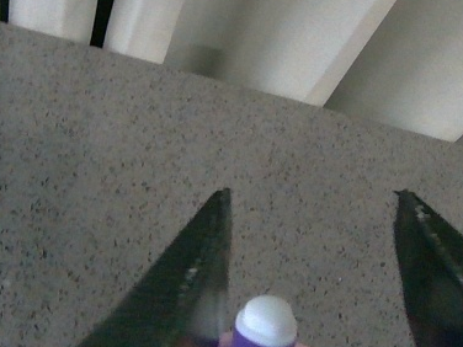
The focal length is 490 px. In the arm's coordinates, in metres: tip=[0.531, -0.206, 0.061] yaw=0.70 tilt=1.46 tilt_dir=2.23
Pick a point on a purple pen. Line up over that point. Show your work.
Purple pen: at (266, 326)
Going straight down, the gripper lands at: (245, 296)
Offset right in the picture ≈ 0.004 m
Offset up in the picture ≈ -0.007 m
Picture right, in the arm's axes = (cos(yaw), sin(yaw)) = (cos(0.70), sin(0.70)) = (0.765, 0.644)
Picture up, in the arm's axes = (-sin(yaw), cos(yaw)) = (-0.644, 0.765)
Move = offset right × picture right + offset up × picture up = 0.004 × (0.765, 0.644) + (-0.007) × (-0.644, 0.765) = (0.008, -0.003) m
Goal = tip + move = (0.531, -0.206) + (0.008, -0.003) = (0.539, -0.209) m
Distance to move = √(0.008² + (-0.003)²) = 0.009 m
Lined up before moving (within 0.02 m)? 0.009 < 0.02, so yes
